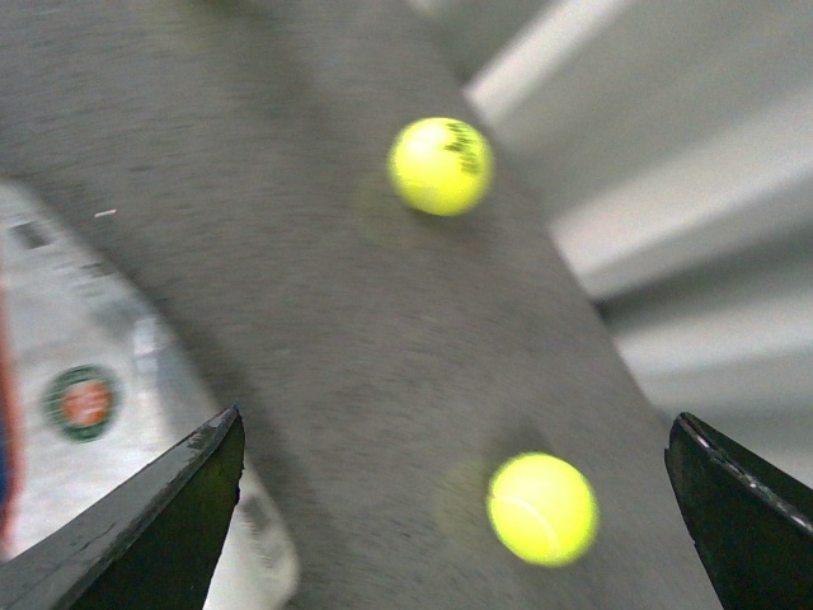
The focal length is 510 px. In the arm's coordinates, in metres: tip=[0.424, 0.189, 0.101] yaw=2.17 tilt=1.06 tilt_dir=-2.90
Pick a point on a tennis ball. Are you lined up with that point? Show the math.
Tennis ball: pixel (543, 507)
Where the gripper would land, going straight down: (207, 493)
Error right in the image ≈ 0.181 m
Error up in the image ≈ -0.001 m
Image right, in the arm's axes = (cos(yaw), sin(yaw)) = (cos(2.17), sin(2.17)) = (-0.564, 0.826)
Image up, in the arm's axes = (-sin(yaw), cos(yaw)) = (-0.826, -0.564)
Move = error right · image right + error up · image up = 0.181 · (-0.564, 0.826) + (-0.001) · (-0.826, -0.564) = (-0.101, 0.150) m
New position = tip + move = (0.424, 0.189) + (-0.101, 0.150) = (0.323, 0.339) m
Distance to move = √((-0.101)² + 0.150²) = 0.181 m
Lined up (within 0.02 m)? 0.181 ≥ 0.02, so no
